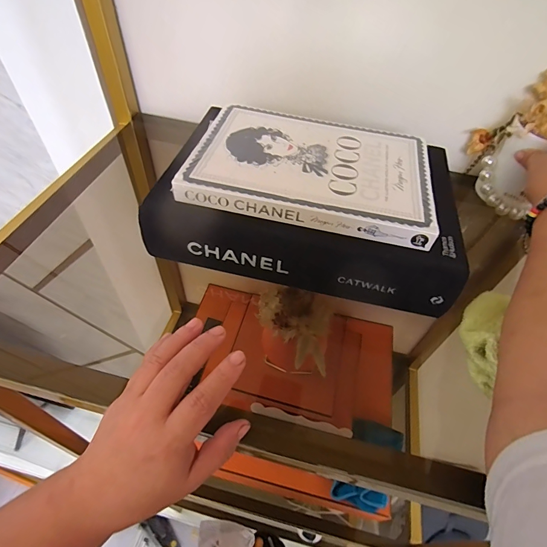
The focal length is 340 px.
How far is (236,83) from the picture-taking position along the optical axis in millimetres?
537

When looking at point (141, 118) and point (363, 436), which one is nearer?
point (141, 118)

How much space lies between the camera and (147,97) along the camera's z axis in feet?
1.67

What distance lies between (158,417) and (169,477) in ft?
0.12

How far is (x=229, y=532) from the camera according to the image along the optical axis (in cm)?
53.7

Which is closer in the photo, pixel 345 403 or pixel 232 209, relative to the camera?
pixel 232 209

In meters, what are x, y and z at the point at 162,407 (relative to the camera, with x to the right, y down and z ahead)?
(-0.068, 0.083, 0.208)

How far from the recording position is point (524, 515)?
167 millimetres

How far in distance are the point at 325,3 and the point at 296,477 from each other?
74.8cm

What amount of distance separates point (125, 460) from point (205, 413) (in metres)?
0.06

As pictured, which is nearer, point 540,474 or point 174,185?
point 540,474

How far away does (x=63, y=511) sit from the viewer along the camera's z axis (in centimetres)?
21.2

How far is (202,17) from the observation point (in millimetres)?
466

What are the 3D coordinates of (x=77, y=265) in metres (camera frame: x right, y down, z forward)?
(-0.625, -0.024, 1.078)

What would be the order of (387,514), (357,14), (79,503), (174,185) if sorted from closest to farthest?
(79,503) → (174,185) → (357,14) → (387,514)

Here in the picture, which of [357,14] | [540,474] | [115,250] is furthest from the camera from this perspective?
[115,250]

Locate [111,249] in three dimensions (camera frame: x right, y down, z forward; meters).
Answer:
(-0.378, -0.056, 0.790)

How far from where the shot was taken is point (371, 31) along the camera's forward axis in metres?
0.49

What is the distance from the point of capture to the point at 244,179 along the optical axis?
29.4 centimetres

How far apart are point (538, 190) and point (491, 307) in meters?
0.13

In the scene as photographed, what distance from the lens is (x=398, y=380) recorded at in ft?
2.83

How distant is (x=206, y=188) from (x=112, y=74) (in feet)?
1.01

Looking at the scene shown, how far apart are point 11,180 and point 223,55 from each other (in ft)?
1.79
